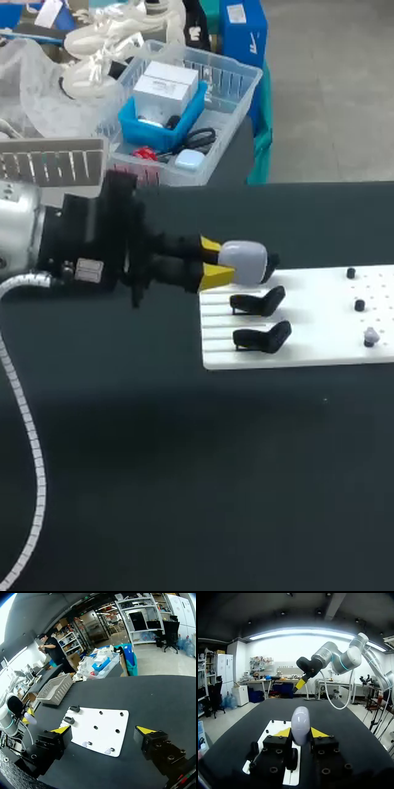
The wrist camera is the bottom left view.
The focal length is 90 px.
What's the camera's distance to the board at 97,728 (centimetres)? ~27.8 cm
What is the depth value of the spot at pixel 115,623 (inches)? ~153.0 in
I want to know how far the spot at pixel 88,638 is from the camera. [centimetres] ~328.8 cm
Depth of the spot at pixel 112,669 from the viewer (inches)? ~30.3 in
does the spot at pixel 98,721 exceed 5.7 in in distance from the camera yes
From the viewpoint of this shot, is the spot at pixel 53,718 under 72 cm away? yes
